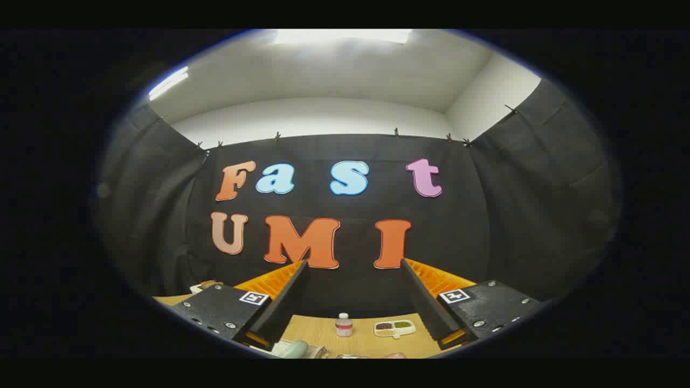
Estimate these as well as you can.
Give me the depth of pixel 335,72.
Roughly 1121 millimetres
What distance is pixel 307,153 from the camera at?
Roughly 833 millimetres
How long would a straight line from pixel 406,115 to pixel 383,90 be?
Roughly 368 millimetres
